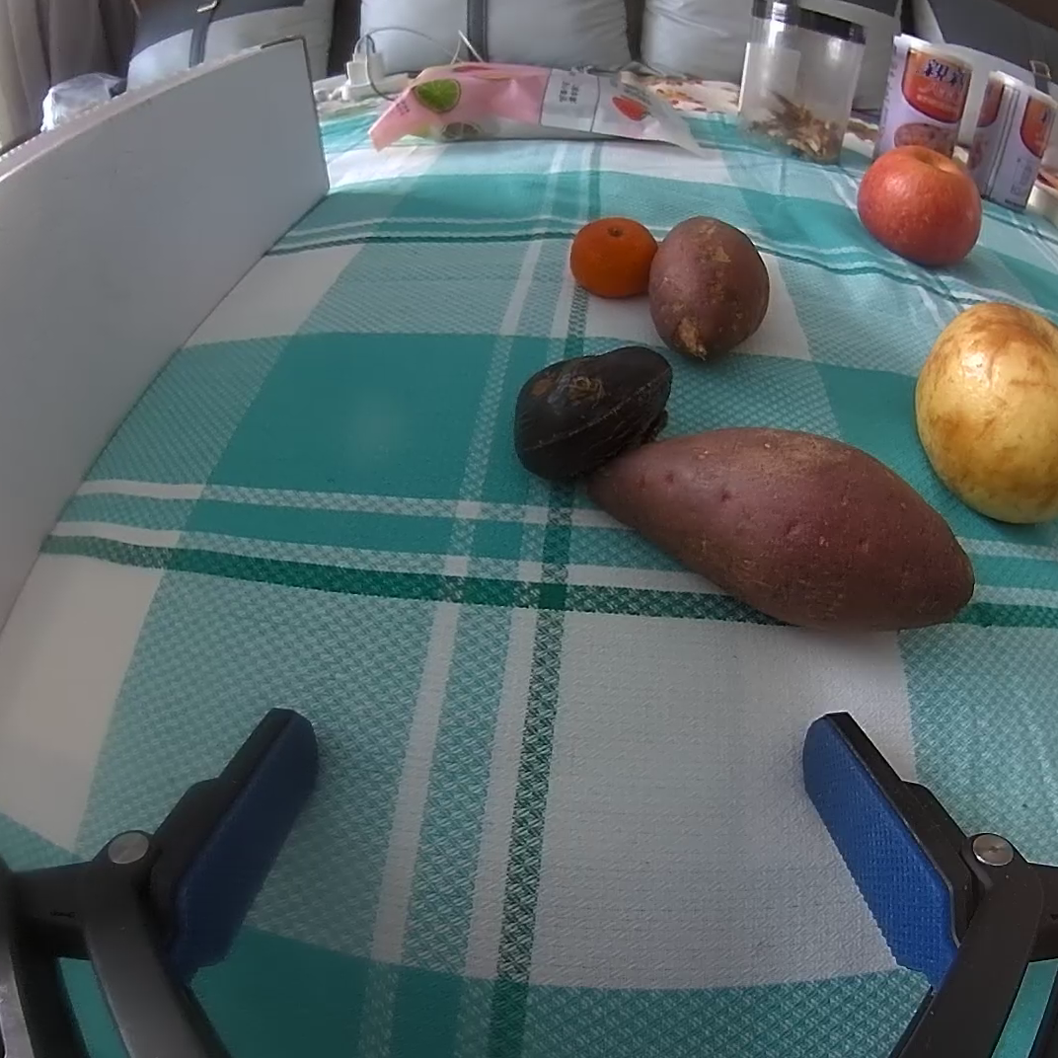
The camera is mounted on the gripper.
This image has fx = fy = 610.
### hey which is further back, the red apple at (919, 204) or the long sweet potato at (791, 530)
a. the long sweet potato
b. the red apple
b. the red apple

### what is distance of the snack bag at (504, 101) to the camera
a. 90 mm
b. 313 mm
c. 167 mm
b. 313 mm

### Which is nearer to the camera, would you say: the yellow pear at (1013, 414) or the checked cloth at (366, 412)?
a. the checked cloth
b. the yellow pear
b. the yellow pear

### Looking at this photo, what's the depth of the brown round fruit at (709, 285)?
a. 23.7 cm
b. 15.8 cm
b. 15.8 cm

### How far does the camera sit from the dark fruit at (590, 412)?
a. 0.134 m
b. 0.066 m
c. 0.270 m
a. 0.134 m

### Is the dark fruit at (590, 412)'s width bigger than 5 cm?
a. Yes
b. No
b. No

